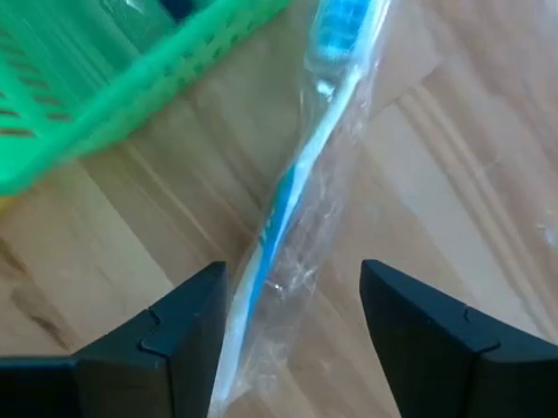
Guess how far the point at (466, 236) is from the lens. 141 millimetres
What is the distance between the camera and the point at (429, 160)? 138 millimetres
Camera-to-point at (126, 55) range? 134 millimetres
